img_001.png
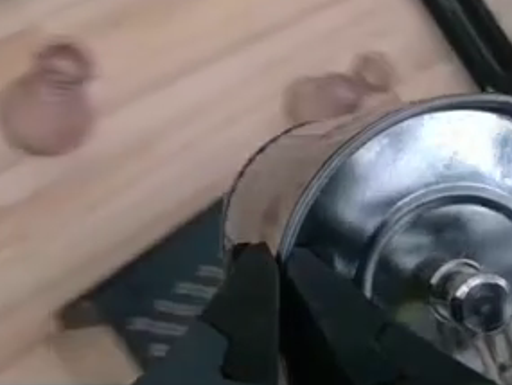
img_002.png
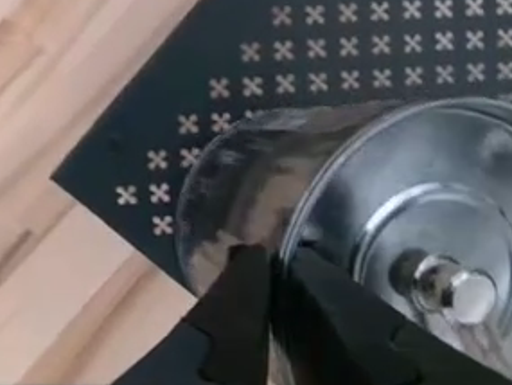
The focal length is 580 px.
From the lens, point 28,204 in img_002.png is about 0.33 meters away.
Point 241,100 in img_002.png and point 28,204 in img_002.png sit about 0.18 meters from each other.
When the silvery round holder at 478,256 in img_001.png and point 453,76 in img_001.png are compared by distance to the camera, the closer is the silvery round holder at 478,256 in img_001.png.
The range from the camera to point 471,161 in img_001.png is 0.13 meters.
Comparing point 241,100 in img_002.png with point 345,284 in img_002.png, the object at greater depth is point 241,100 in img_002.png.
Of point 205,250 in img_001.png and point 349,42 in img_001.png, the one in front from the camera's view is point 205,250 in img_001.png.
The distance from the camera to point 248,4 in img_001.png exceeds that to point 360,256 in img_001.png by 0.44 meters.
